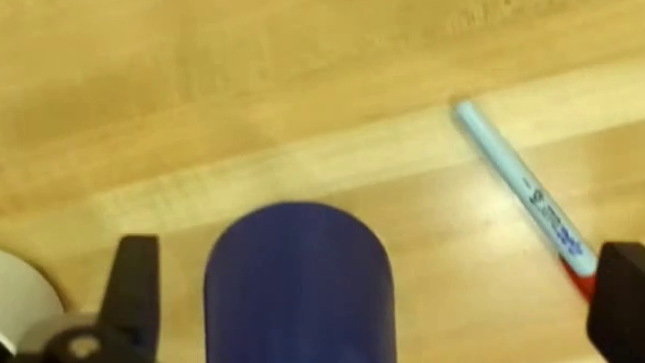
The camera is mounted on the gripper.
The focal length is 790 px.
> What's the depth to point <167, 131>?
approximately 31.9 cm
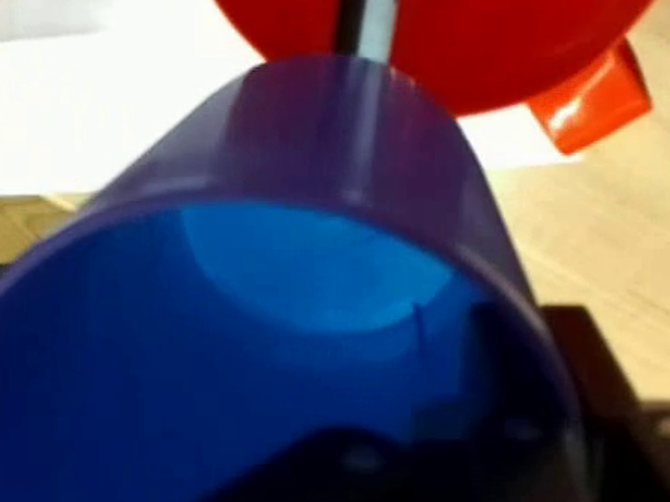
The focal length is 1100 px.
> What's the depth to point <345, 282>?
approximately 21.9 cm
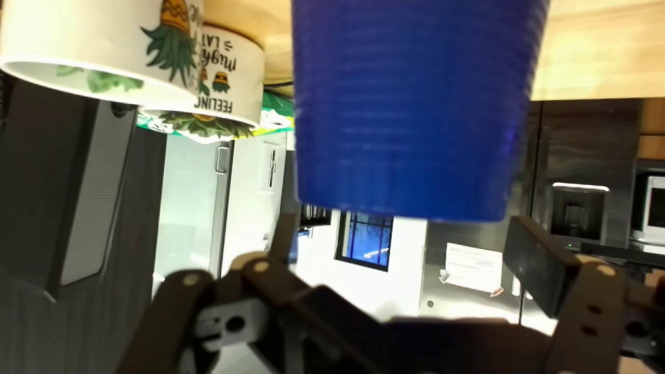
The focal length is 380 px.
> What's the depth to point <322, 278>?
approximately 462.8 cm
